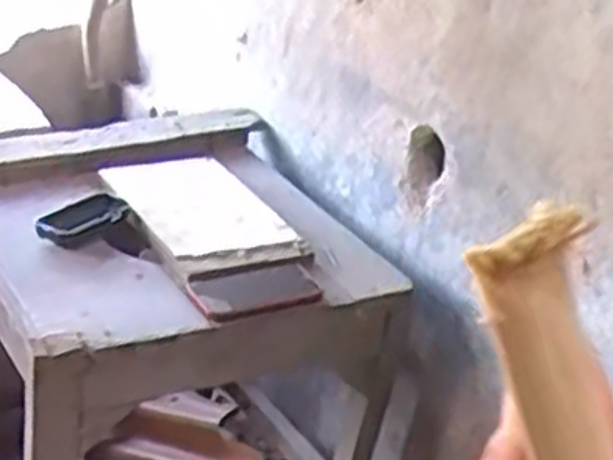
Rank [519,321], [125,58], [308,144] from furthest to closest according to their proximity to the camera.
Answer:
[125,58] > [308,144] > [519,321]

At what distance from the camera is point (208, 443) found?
143.6 cm

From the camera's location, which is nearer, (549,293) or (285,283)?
(549,293)

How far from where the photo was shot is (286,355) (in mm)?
999

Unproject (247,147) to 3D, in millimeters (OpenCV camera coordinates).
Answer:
(-80, -111, 1316)

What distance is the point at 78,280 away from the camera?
3.291ft

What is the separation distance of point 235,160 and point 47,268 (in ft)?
1.153

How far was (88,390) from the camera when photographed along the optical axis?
928mm

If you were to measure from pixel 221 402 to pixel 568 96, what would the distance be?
0.766 meters

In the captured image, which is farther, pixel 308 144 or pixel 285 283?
pixel 308 144

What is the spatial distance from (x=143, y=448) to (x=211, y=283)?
0.526 meters

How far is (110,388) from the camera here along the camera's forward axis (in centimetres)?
94.0

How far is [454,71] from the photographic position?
1028 mm

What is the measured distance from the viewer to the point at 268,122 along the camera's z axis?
4.328 feet

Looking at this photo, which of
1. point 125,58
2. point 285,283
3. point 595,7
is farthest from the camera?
point 125,58

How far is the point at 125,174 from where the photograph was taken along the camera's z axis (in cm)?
116.8

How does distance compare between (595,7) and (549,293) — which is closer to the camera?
(549,293)

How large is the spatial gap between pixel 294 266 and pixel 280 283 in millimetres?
32

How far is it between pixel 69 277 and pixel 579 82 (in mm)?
541

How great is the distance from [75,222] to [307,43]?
387 millimetres

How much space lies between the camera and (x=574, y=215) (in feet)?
0.384

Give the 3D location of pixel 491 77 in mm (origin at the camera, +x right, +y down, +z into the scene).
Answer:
(183, -150, 980)

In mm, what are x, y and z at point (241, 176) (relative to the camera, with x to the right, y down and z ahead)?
(-85, -70, 1262)
